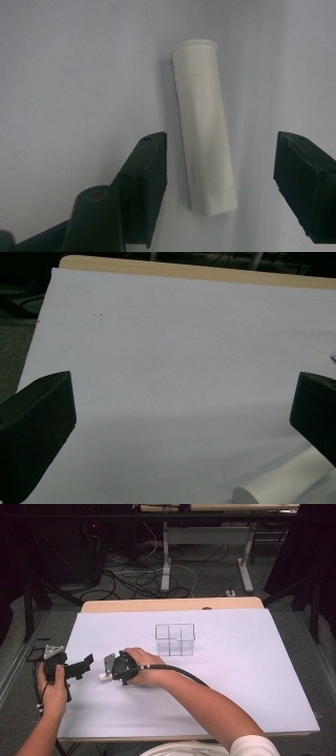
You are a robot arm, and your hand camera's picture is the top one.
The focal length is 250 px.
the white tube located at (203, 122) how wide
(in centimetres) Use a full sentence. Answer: The white tube located at (203, 122) is approximately 2.4 centimetres in width.
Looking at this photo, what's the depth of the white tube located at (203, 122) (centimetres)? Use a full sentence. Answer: The camera is separated from the white tube located at (203, 122) by 12.3 centimetres.
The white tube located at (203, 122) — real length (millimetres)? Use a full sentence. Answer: From one end to the other, the white tube located at (203, 122) is roughly 87 millimetres.
